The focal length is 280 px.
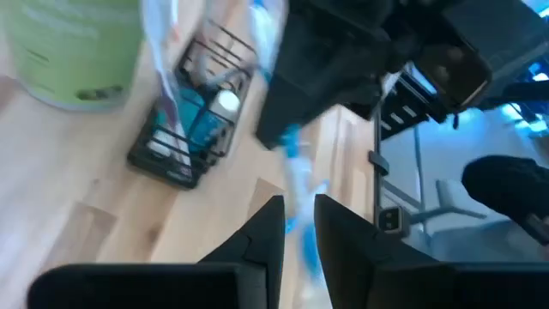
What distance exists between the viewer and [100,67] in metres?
0.24

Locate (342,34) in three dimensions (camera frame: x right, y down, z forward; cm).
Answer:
(3.2, -6.0, 13.5)

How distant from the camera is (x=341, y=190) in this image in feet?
1.52

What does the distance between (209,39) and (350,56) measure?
0.20 meters

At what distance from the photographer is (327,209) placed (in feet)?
0.30

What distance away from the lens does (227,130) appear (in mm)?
273

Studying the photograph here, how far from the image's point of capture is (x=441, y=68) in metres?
0.16

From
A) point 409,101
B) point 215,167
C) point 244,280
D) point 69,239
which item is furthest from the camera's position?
point 409,101

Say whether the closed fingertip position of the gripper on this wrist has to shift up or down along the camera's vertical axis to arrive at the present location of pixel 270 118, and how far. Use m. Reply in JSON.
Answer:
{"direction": "up", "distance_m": 0.040}

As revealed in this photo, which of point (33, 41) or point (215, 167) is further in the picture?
point (215, 167)

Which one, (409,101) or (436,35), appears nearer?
(436,35)

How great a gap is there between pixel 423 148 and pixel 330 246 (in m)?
2.70

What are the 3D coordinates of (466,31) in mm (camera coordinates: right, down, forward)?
(97, -64, 140)

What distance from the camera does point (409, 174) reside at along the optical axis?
216.2cm

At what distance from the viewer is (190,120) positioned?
0.970 ft

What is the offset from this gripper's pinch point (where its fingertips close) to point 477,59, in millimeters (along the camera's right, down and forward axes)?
(91, -68, 28)

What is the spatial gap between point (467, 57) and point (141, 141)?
11.33 inches

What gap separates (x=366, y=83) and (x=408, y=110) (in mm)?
685

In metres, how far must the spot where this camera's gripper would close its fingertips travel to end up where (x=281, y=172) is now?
0.30

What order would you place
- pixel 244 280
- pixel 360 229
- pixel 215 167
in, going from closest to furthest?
pixel 244 280
pixel 360 229
pixel 215 167

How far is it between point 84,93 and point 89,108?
28mm

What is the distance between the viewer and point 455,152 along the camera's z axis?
2806 mm

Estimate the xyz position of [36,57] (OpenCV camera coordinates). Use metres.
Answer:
(-0.189, -0.078, 0.217)

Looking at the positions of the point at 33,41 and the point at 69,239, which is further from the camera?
the point at 69,239

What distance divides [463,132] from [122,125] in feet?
12.06

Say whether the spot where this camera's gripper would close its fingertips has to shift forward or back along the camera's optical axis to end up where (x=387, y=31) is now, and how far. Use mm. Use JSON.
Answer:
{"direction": "forward", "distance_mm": 39}

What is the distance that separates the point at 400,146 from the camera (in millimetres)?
2246
